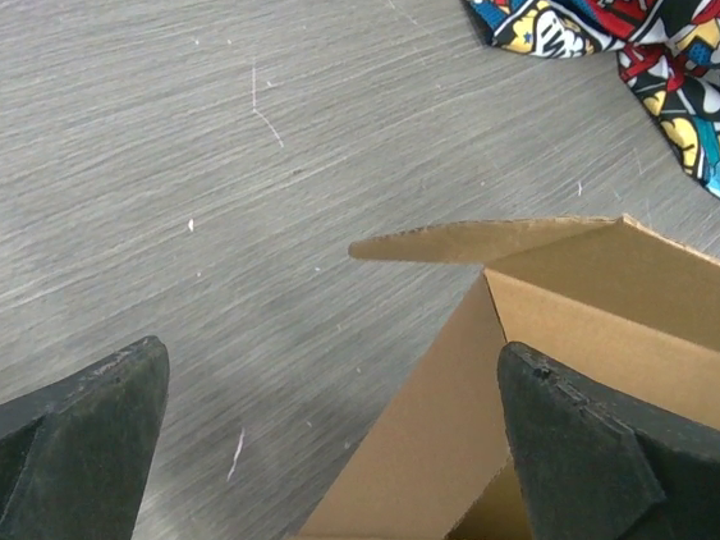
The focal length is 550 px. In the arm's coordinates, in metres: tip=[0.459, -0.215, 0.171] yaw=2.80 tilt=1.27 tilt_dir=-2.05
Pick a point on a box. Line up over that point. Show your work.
Box: pixel (700, 338)
Going straight down, the gripper lands at: (212, 418)
Offset right in the image ≈ 0.129 m
Offset up in the image ≈ 0.013 m
Image right, in the arm's axes = (cos(yaw), sin(yaw)) = (cos(2.80), sin(2.80)) = (-0.942, 0.335)
Image up, in the arm's axes = (-sin(yaw), cos(yaw)) = (-0.335, -0.942)
Move = offset right × image right + offset up × image up = 0.129 × (-0.942, 0.335) + 0.013 × (-0.335, -0.942) = (-0.126, 0.031) m
Goal = tip + move = (0.459, -0.215) + (-0.126, 0.031) = (0.333, -0.184) m
Distance to move = √((-0.126)² + 0.031²) = 0.130 m
Lined up before the move (within 0.02 m)? 0.130 ≥ 0.02, so no
